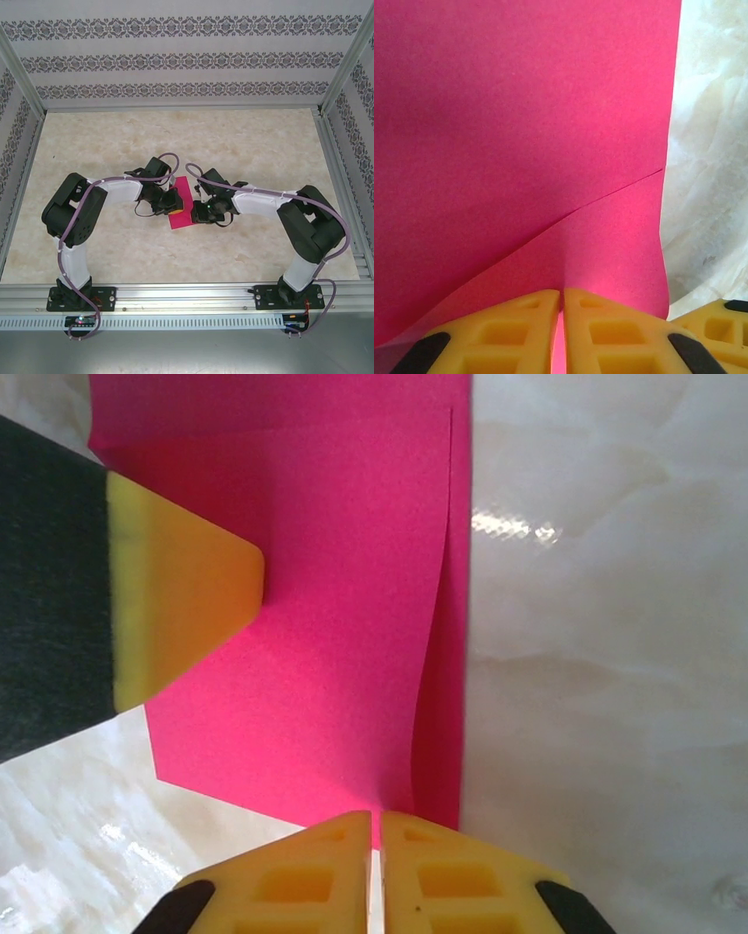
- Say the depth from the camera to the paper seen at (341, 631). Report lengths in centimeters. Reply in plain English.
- Its depth is about 9.4 cm.
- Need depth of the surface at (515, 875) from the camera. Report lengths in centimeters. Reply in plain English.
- Around 6.5 cm.
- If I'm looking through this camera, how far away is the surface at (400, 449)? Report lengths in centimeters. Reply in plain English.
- Around 7.9 cm.
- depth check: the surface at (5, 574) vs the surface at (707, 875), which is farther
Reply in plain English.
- The more distant is the surface at (707, 875).
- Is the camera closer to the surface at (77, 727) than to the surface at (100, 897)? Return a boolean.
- true
